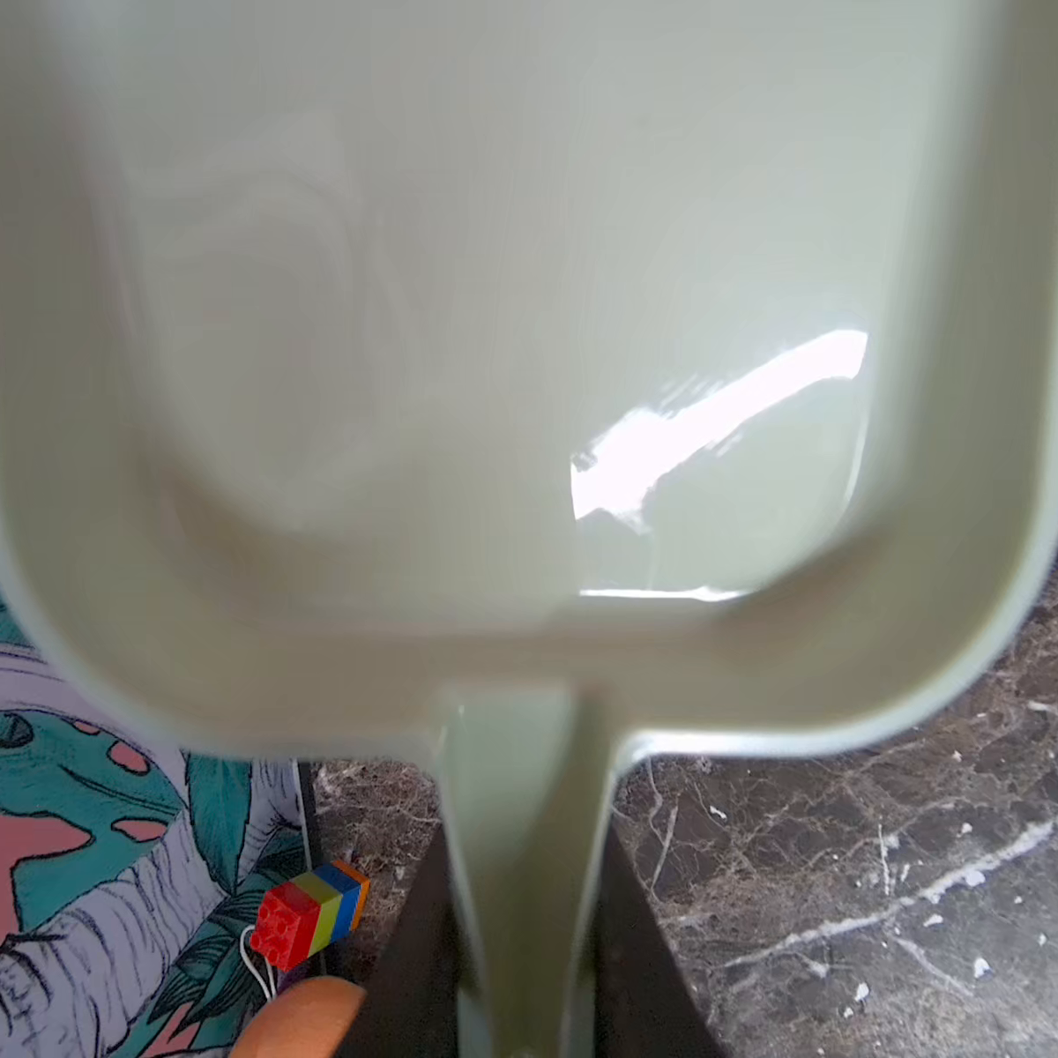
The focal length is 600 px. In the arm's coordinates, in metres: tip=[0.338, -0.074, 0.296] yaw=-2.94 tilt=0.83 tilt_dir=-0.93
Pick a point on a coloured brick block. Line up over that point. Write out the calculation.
Coloured brick block: at (314, 910)
Going straight down, the gripper lands at: (722, 732)
Offset right in the image ≈ -0.252 m
Offset up in the image ≈ -0.103 m
Image right, in the arm's axes = (cos(yaw), sin(yaw)) = (cos(-2.94), sin(-2.94)) = (-0.980, -0.200)
Image up, in the arm's axes = (-sin(yaw), cos(yaw)) = (0.200, -0.980)
Move = offset right × image right + offset up × image up = -0.252 × (-0.980, -0.200) + (-0.103) × (0.200, -0.980) = (0.226, 0.151) m
Goal = tip + move = (0.338, -0.074) + (0.226, 0.151) = (0.564, 0.077) m
Distance to move = √(0.226² + 0.151²) = 0.272 m
Lined up before the move (within 0.02 m)? 0.272 ≥ 0.02, so no
